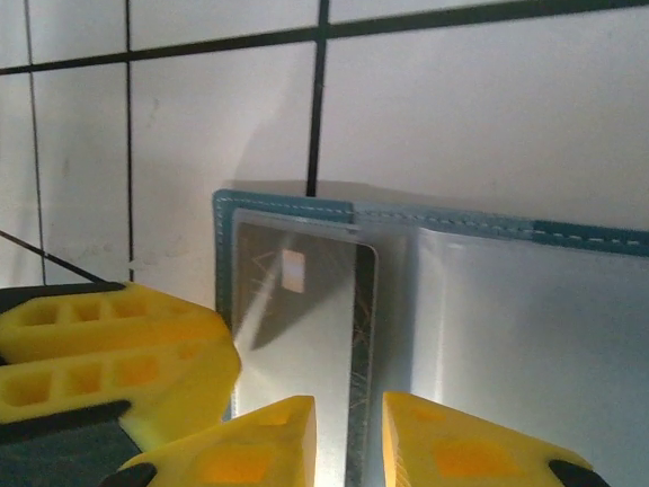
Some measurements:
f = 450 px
Between the point at [209, 21] and the point at [2, 26], the lens is nearest to the point at [209, 21].
The point at [216, 133] has a depth from the camera of 5.9 inches.
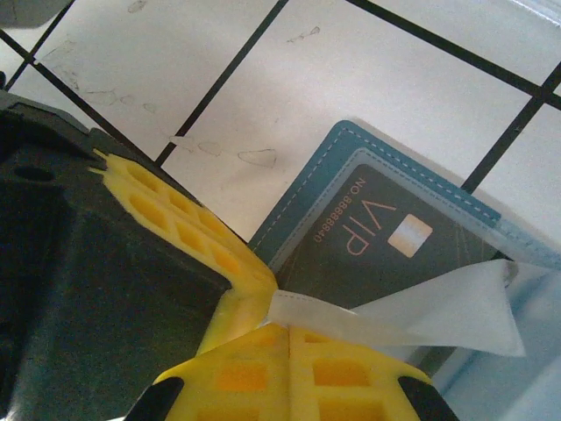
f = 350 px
Between the point at [556, 304] and the point at [380, 33], the lens is nearest to the point at [556, 304].
The point at [166, 403] has a depth from the camera of 2.2 inches.
